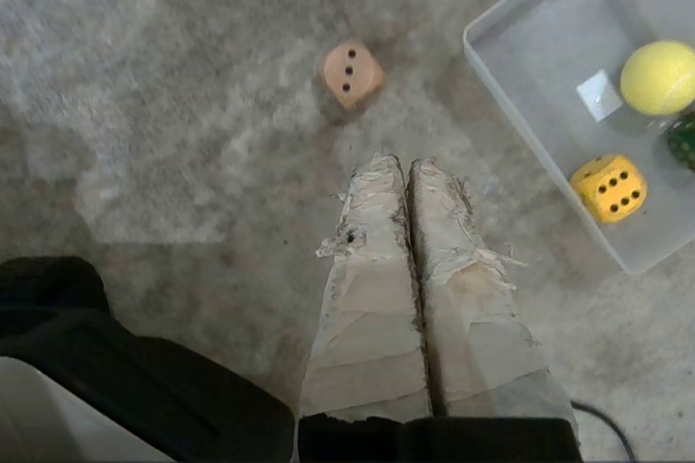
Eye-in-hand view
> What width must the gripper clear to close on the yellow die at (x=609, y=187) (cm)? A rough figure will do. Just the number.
6
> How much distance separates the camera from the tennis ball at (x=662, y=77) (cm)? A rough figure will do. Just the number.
44
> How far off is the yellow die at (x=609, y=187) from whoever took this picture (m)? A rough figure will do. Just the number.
0.45
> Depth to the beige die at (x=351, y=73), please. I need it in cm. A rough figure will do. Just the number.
46
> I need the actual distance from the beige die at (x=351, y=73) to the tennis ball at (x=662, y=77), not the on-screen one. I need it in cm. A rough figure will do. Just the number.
27
